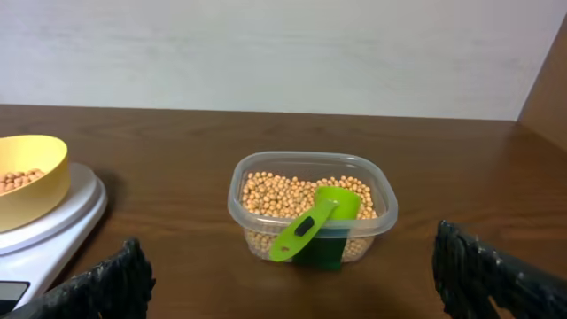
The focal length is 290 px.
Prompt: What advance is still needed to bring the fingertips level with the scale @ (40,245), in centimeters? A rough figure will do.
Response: 14 centimeters

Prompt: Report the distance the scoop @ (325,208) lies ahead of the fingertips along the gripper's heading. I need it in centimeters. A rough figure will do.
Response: 14 centimeters

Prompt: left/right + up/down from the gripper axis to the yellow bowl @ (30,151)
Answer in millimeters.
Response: left 284 millimeters, down 56 millimeters

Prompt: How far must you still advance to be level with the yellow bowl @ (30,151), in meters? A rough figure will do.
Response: 0.22 meters

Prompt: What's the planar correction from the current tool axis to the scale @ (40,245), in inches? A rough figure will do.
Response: left 9 inches, down 5 inches

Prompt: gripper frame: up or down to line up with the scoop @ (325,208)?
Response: down

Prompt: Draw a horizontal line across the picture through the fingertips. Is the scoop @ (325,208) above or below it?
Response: above

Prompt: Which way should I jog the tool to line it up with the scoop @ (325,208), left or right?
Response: right

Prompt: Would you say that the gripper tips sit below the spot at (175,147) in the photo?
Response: yes

